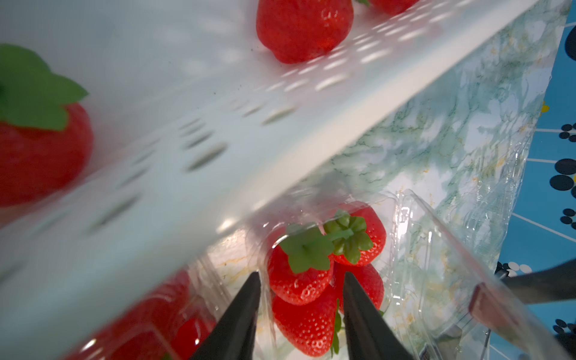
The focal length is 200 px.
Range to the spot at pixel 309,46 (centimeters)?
8.5 cm
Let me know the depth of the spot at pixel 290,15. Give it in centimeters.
7.7 cm
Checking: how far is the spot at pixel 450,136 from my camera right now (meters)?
0.211 m
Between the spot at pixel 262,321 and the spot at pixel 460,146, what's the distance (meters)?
0.256 m
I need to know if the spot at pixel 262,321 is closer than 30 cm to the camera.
yes
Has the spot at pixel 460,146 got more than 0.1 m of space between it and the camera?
yes
